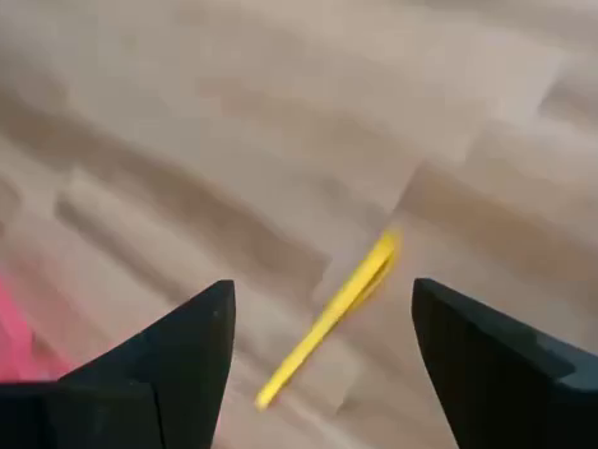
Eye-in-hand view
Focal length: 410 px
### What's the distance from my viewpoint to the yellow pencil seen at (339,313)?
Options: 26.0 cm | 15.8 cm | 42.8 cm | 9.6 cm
26.0 cm

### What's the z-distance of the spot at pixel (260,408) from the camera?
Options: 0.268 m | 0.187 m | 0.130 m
0.268 m

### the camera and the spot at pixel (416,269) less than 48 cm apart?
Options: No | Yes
Yes

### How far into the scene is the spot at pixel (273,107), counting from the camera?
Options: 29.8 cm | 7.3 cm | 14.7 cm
29.8 cm

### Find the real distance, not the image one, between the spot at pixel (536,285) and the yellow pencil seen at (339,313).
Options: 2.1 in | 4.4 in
4.4 in

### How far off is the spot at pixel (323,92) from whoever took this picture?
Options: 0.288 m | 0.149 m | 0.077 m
0.288 m

